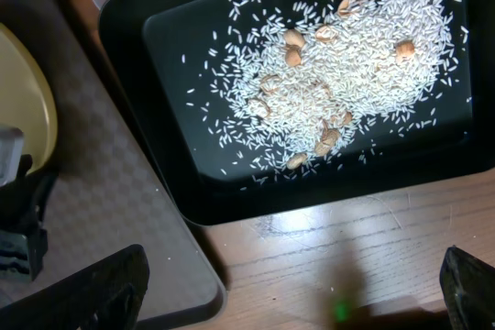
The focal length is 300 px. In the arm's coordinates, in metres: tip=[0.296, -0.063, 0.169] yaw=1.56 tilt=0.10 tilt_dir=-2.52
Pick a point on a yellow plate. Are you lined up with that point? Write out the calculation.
Yellow plate: pixel (27, 104)
Where the gripper would land: (303, 134)
Gap right in the picture ≈ -0.251 m
Gap up in the picture ≈ 0.024 m
Picture right, in the arm's axes = (cos(yaw), sin(yaw)) = (cos(1.56), sin(1.56)) = (0.011, 1.000)
Picture up, in the arm's axes = (-sin(yaw), cos(yaw)) = (-1.000, 0.011)
Move = gap right × picture right + gap up × picture up = -0.251 × (0.011, 1.000) + 0.024 × (-1.000, 0.011) = (-0.027, -0.251) m
Goal = tip + move = (0.296, -0.063) + (-0.027, -0.251) = (0.269, -0.314) m
Distance to move = √((-0.027)² + (-0.251)²) = 0.252 m
Lined up (within 0.02 m)? 0.252 ≥ 0.02, so no
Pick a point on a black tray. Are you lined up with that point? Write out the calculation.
Black tray: pixel (153, 30)
Where the gripper would land: (303, 134)
Gap right in the picture ≈ -0.124 m
Gap up in the picture ≈ 0.085 m
Picture right, in the arm's axes = (cos(yaw), sin(yaw)) = (cos(1.56), sin(1.56)) = (0.011, 1.000)
Picture up, in the arm's axes = (-sin(yaw), cos(yaw)) = (-1.000, 0.011)
Move = gap right × picture right + gap up × picture up = -0.124 × (0.011, 1.000) + 0.085 × (-1.000, 0.011) = (-0.086, -0.123) m
Goal = tip + move = (0.296, -0.063) + (-0.086, -0.123) = (0.210, -0.186) m
Distance to move = √((-0.086)² + (-0.123)²) = 0.150 m
Lined up (within 0.02 m)? 0.150 ≥ 0.02, so no
